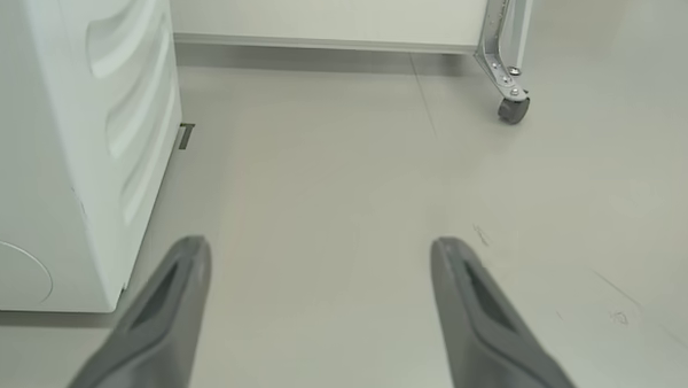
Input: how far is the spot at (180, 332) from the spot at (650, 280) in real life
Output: A straight line from the spot at (650, 280) to the spot at (180, 332) would be 0.818m long.
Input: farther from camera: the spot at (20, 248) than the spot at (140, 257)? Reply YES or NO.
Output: NO.
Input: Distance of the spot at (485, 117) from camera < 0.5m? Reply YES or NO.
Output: NO.
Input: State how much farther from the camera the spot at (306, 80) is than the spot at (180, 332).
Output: The distance from the camera to the spot at (306, 80) minus the distance to the spot at (180, 332) comes out to 1.099m.
